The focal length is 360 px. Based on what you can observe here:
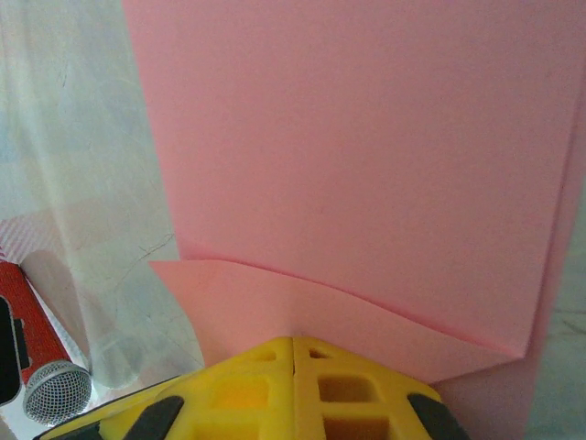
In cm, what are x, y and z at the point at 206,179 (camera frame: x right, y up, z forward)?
(-2.3, 1.2, 9.9)

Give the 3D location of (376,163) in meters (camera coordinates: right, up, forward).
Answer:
(0.015, 0.010, 0.061)

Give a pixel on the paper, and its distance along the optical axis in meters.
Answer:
(366, 137), 0.061 meters

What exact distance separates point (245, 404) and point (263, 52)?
7.0 cm

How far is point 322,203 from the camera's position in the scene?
2.85 inches

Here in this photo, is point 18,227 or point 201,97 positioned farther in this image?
point 18,227

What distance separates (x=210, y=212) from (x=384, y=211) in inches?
2.20

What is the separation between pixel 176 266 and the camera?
0.128m

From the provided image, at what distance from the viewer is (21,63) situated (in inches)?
7.32

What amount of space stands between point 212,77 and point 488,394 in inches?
3.34

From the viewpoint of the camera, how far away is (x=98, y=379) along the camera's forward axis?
0.302 metres

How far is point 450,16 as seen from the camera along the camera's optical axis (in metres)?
0.048

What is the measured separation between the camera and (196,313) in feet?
0.418

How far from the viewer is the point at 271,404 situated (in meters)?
0.060

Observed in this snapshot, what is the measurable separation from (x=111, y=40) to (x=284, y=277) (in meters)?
0.094

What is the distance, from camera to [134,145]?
125 millimetres

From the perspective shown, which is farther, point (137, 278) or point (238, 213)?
point (137, 278)

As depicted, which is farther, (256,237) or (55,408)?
(55,408)
